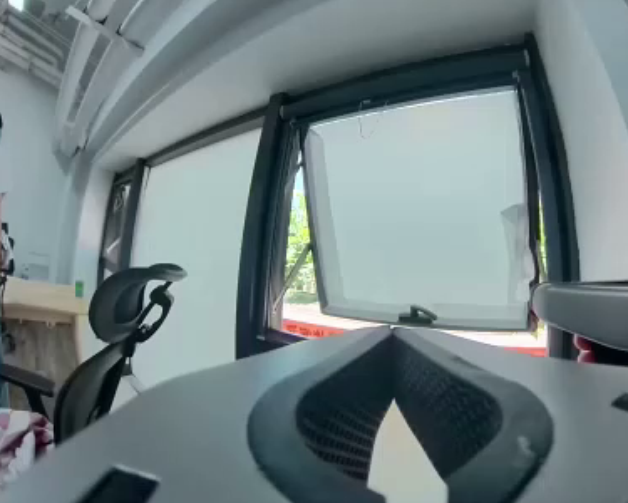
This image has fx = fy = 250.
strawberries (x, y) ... No strawberries in view.
